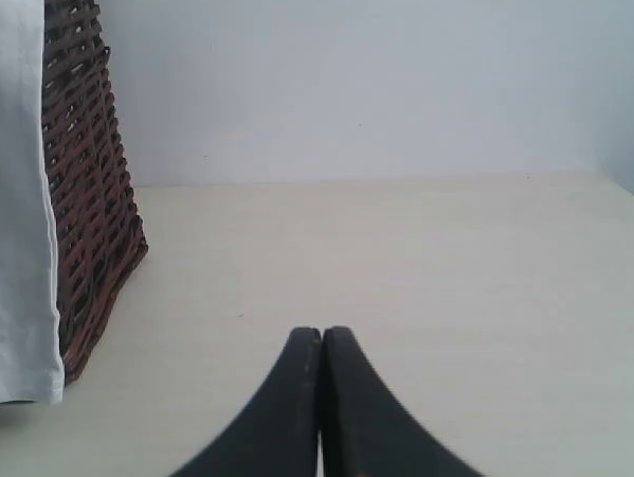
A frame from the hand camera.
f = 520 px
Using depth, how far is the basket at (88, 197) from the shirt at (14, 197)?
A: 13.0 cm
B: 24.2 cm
A
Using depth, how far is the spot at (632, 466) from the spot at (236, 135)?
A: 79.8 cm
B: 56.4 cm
B
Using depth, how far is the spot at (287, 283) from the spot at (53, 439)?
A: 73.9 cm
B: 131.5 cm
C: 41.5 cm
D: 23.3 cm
D
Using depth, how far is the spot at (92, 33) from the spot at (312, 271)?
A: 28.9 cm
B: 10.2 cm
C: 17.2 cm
A
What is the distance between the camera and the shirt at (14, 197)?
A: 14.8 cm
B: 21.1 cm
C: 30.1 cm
C
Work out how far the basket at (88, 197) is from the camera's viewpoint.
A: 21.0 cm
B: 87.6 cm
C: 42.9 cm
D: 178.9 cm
C
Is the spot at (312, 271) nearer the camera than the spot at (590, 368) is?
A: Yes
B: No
B
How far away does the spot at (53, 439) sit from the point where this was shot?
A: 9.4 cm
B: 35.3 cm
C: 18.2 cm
B
